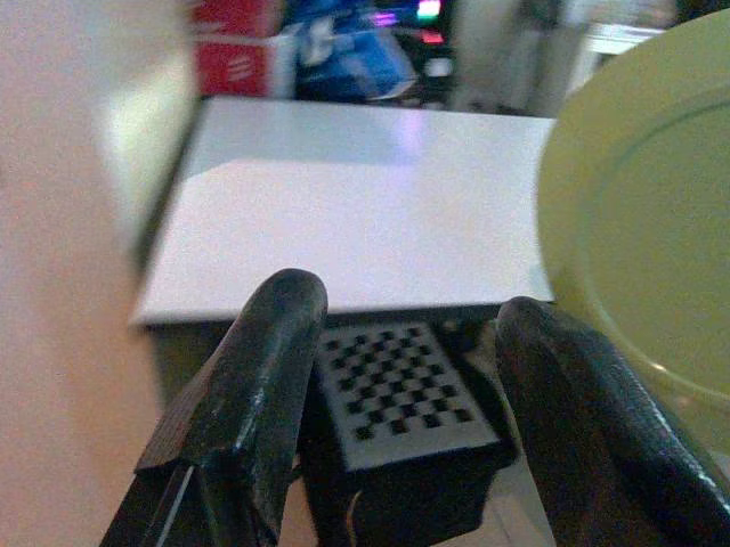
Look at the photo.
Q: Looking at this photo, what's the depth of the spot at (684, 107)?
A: ~22.1 cm.
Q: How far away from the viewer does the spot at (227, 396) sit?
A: ~6.4 cm.
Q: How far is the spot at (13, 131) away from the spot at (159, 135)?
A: ~21.7 cm.
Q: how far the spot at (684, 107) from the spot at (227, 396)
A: ~25.2 cm.
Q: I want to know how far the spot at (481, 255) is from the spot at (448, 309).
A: ~9.6 cm.
